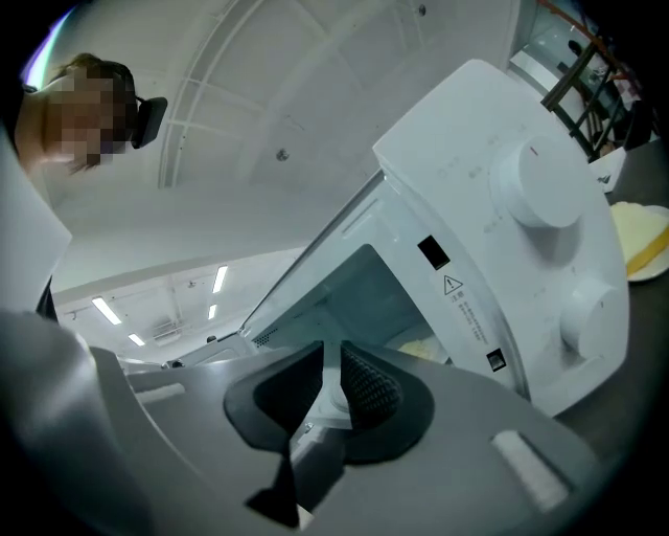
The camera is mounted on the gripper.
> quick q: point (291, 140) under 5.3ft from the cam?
no
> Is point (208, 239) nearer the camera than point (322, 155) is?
yes
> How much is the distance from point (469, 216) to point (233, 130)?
Around 9.5ft.
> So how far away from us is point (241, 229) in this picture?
Estimated at 7.0ft.
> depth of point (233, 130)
Depth: 5.4ft.
